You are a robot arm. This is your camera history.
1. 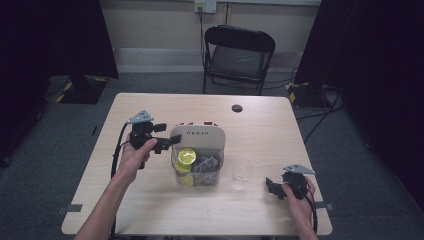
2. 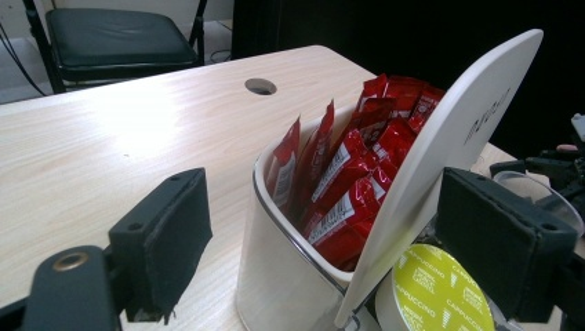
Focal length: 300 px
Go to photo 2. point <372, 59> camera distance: 118 centimetres.
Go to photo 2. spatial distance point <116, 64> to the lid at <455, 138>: 99 centimetres.
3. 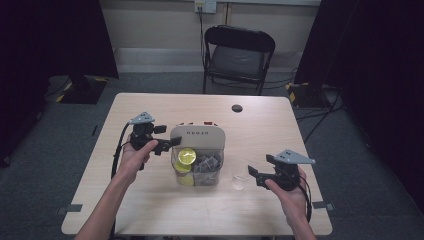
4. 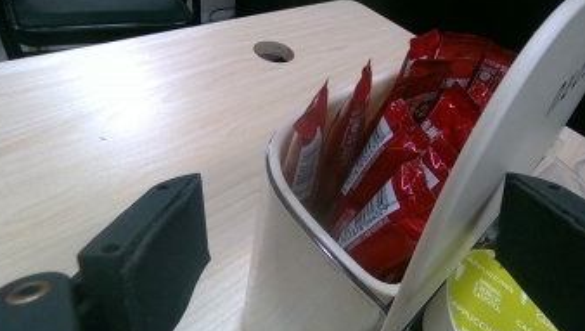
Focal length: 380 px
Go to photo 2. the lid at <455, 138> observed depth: 9 centimetres.
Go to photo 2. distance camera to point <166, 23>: 109 centimetres.
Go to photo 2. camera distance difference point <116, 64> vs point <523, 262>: 80 centimetres.
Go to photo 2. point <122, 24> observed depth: 100 centimetres.
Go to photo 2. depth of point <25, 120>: 30 centimetres.
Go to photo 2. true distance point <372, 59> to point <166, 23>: 79 centimetres.
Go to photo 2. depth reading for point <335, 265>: 13 centimetres.
